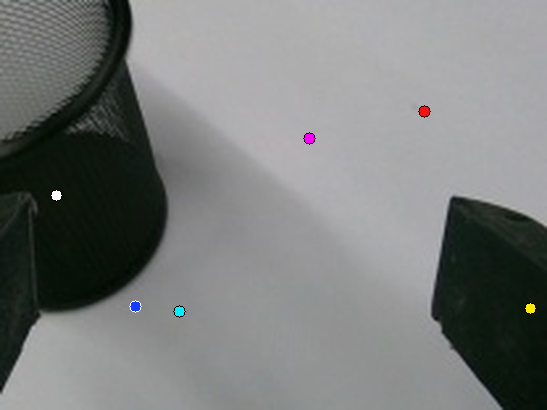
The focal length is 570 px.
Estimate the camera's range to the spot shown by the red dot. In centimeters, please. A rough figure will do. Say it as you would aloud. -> twenty-six centimetres
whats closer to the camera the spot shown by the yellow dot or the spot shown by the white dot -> the spot shown by the yellow dot
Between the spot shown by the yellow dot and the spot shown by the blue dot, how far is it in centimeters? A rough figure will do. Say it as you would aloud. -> fifteen centimetres
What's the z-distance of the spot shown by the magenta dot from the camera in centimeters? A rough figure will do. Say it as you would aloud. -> twenty-five centimetres
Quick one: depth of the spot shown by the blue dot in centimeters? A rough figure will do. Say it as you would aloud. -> twenty-one centimetres
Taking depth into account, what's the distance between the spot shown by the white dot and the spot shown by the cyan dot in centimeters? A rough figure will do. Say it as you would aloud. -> eight centimetres
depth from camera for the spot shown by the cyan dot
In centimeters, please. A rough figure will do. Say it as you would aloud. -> twenty-one centimetres
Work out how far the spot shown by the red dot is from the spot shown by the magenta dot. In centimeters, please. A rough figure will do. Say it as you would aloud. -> five centimetres
